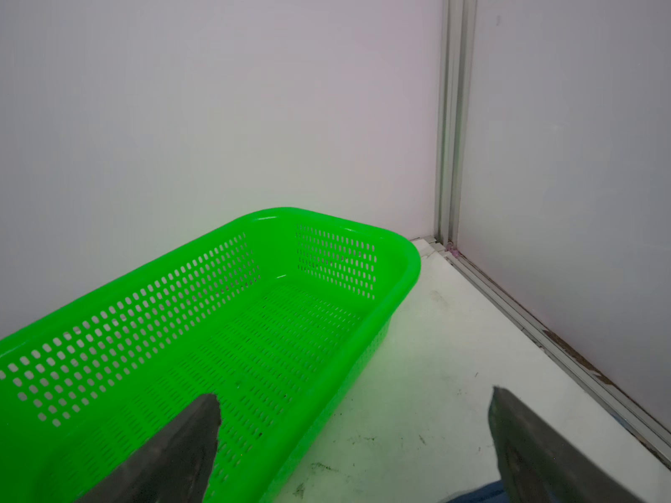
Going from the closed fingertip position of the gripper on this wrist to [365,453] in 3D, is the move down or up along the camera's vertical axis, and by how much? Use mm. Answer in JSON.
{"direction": "down", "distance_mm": 104}

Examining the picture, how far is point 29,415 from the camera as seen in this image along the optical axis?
0.24 m

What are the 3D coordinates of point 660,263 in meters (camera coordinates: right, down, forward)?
(0.270, 0.009, 0.219)

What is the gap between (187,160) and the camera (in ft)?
1.17

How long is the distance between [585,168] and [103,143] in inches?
19.86

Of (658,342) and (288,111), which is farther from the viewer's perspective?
(288,111)

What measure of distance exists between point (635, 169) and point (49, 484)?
53.0 cm

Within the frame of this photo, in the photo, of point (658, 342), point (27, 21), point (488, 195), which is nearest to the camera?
point (658, 342)

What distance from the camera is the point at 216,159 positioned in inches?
14.42

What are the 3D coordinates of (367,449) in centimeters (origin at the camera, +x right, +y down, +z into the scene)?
(2.6, 14.9, 23.1)

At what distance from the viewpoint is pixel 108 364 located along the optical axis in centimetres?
28.0

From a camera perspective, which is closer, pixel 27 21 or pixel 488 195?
pixel 27 21

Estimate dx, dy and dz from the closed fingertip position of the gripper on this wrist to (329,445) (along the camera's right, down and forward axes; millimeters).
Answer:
(-8, 102, 141)

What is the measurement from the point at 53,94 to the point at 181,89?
11.5cm

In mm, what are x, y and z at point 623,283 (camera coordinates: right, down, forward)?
(270, 28, 249)

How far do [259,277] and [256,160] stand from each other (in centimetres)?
14.8

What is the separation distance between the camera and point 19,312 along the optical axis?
371 mm

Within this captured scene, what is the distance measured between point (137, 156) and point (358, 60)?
29.4 centimetres

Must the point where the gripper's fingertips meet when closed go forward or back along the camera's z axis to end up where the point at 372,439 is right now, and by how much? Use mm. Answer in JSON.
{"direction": "forward", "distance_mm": 141}

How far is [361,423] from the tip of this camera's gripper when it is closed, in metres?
0.18

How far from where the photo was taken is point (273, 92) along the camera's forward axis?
1.162 feet

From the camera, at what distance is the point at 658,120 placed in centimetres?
20.1

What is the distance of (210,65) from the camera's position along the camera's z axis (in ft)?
1.06

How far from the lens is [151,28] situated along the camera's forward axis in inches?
11.57

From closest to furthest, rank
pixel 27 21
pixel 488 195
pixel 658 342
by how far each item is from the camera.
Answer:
pixel 658 342
pixel 27 21
pixel 488 195

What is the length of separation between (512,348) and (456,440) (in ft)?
0.38

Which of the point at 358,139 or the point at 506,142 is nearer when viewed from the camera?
the point at 506,142
